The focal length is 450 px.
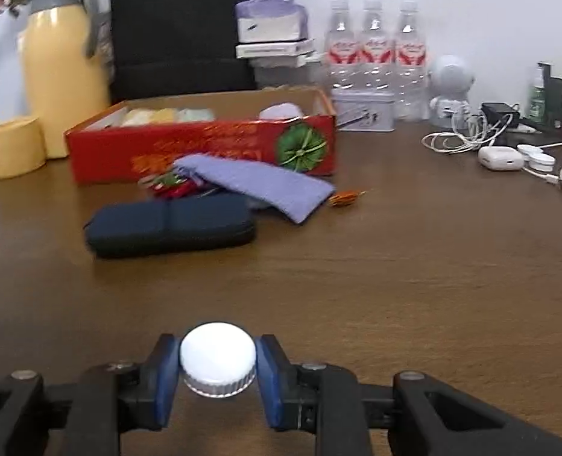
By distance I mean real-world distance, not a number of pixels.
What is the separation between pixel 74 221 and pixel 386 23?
64.2 centimetres

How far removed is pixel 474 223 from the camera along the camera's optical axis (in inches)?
15.55

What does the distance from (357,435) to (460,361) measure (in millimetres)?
193

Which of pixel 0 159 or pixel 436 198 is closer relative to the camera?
pixel 436 198

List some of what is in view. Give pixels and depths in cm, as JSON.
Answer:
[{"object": "ribbed white cap", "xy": [218, 358], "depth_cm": 13.3}]

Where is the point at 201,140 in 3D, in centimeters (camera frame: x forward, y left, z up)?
(49.5, 8.8, 9.9)

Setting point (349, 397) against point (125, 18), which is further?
point (125, 18)

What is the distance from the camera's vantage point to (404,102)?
77.7 cm

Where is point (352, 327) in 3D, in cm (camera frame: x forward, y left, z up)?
(26.9, -4.5, -6.0)

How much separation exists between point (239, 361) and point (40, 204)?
1.438ft

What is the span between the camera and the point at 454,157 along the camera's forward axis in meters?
0.581

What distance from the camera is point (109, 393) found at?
80 millimetres

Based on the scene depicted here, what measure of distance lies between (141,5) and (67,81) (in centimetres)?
20.9

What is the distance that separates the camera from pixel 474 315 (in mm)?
273

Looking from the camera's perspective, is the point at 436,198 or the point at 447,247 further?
the point at 436,198

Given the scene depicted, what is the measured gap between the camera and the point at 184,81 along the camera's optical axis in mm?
740

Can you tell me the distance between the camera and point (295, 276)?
32.2cm

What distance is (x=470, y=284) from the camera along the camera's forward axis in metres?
0.305
